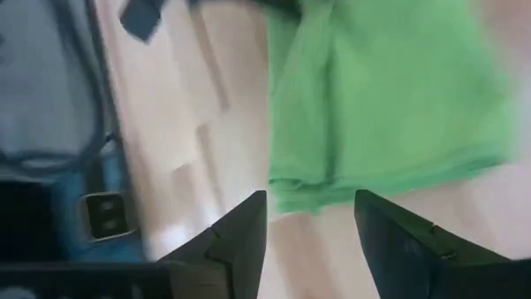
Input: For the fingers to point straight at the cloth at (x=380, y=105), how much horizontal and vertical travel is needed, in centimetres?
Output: Right 5.0 centimeters and up 1.9 centimeters
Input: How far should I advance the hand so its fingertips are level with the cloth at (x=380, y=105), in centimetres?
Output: Roughly 8.1 centimeters
